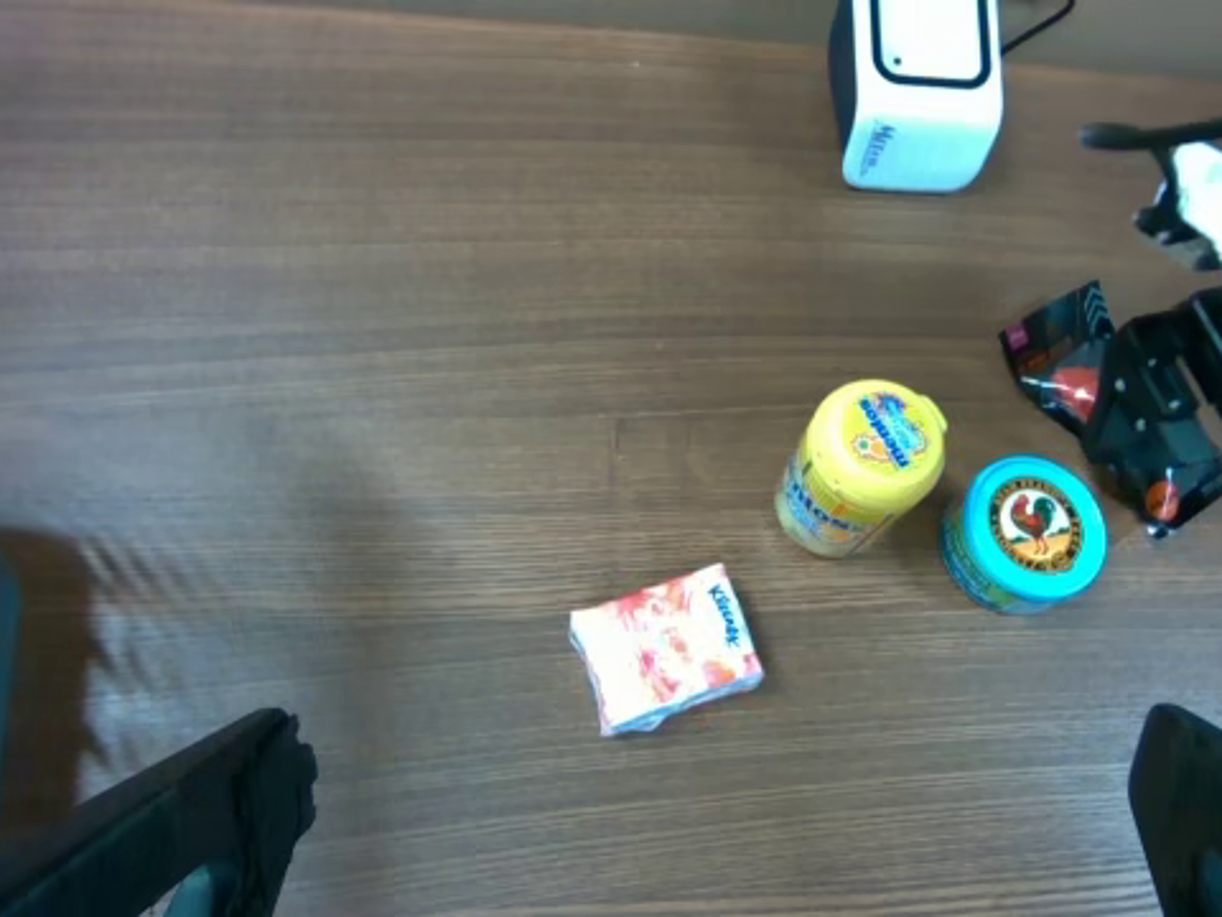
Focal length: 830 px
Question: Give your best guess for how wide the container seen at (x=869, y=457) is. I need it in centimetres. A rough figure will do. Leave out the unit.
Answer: 5

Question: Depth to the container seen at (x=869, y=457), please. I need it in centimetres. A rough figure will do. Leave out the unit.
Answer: 33

